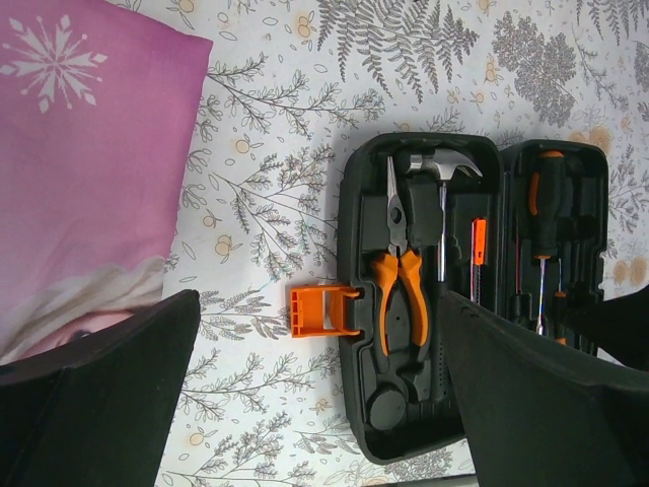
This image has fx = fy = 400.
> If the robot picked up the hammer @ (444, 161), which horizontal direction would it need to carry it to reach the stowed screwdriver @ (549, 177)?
right
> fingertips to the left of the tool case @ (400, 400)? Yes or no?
yes
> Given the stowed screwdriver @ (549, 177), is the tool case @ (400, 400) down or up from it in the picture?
down
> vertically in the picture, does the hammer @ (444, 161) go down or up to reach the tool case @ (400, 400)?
down
